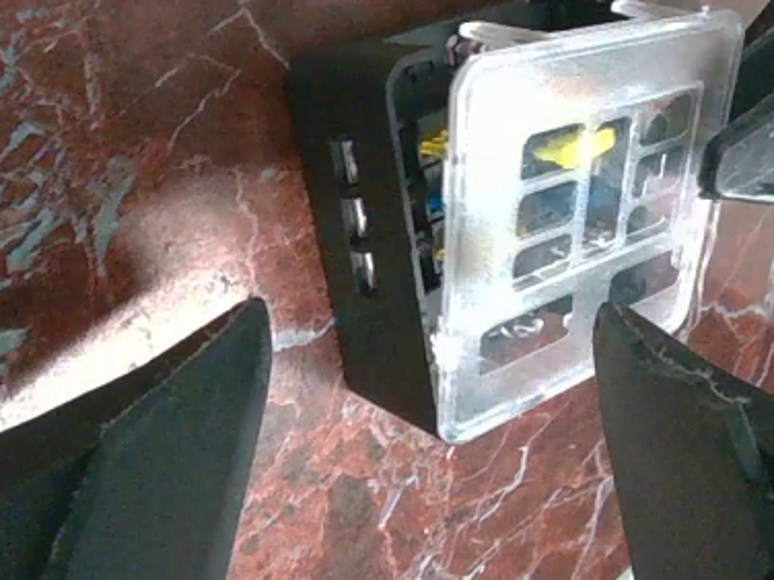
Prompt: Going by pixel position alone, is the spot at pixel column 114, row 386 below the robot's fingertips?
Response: Yes.

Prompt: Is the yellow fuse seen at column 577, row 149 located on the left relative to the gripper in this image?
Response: No.

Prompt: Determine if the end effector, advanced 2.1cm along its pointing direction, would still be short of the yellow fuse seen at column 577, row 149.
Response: Yes.

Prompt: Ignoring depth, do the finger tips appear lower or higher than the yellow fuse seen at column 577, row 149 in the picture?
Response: Lower.

